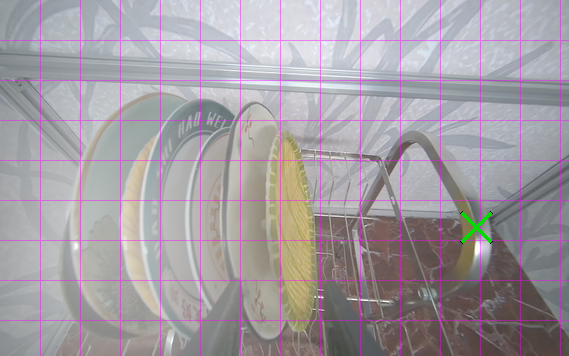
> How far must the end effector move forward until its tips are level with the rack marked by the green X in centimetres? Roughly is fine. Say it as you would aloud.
Six centimetres.
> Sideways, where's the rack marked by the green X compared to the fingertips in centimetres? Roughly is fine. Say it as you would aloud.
Fifteen centimetres to the right.
